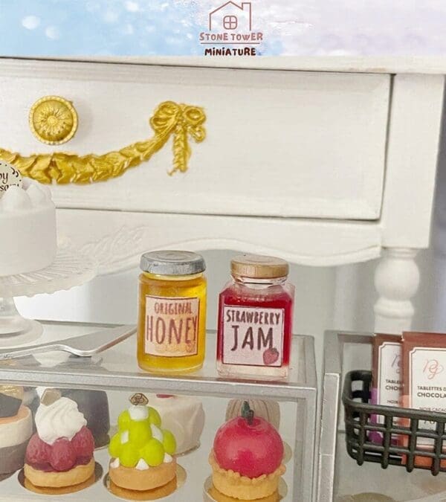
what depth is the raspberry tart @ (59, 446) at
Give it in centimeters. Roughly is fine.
Somewhere near 20 centimeters.

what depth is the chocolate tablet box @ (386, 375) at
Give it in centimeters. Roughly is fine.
Somewhere near 21 centimeters.

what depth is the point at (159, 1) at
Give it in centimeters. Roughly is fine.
Somewhere near 20 centimeters.

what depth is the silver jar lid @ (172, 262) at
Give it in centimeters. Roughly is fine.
Somewhere near 19 centimeters.

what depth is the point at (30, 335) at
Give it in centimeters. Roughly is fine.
Somewhere near 21 centimeters.

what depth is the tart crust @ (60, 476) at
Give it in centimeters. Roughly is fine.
Somewhere near 20 centimeters.

